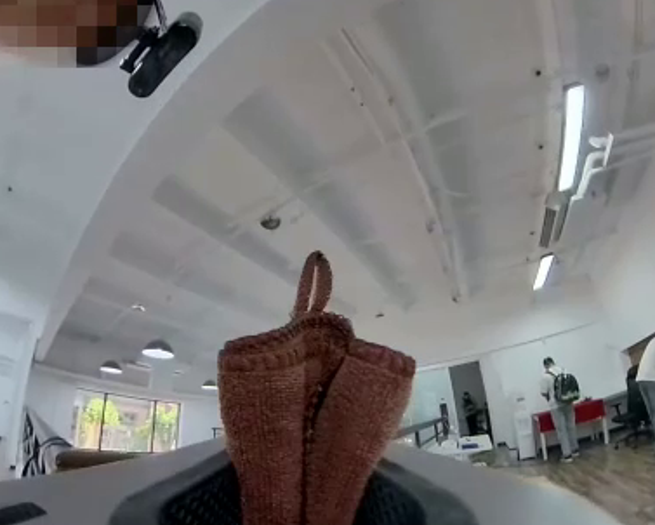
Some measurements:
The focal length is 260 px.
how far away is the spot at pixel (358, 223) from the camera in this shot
12.5 ft.

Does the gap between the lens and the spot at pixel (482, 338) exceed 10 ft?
Yes.

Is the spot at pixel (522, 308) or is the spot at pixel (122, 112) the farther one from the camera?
The spot at pixel (522, 308).

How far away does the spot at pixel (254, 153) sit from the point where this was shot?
9.1 ft.

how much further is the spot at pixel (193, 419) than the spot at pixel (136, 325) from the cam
3.6 ft.

